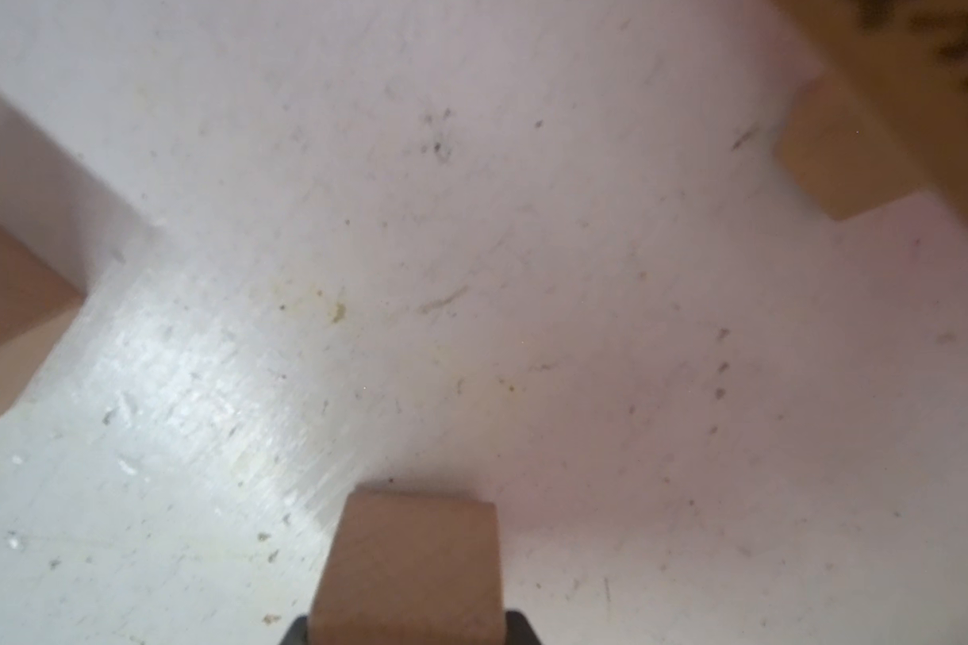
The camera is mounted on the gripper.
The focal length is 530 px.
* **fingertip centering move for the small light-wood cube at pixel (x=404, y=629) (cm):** 0.2 left and 1.5 up
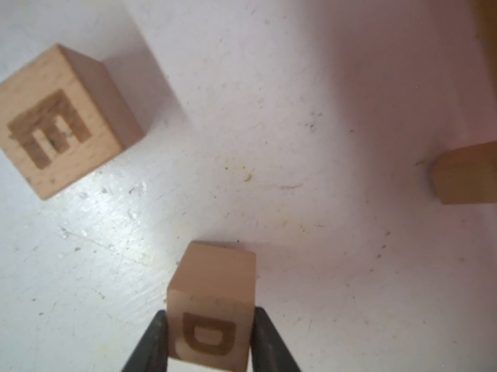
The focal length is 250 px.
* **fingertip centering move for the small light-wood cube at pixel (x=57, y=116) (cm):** 4.3 left and 7.3 up
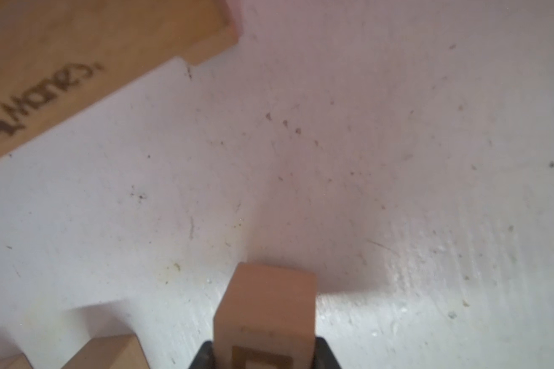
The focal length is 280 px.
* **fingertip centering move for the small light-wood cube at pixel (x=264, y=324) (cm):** 0.2 left and 1.9 up
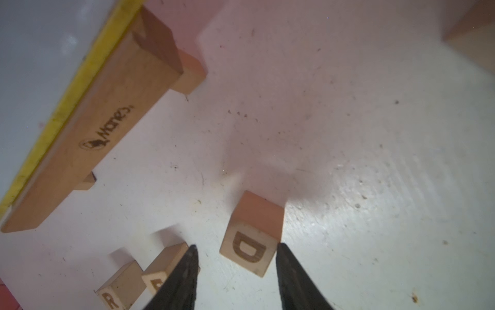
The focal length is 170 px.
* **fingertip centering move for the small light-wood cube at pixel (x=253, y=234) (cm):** 0.7 right and 0.7 up
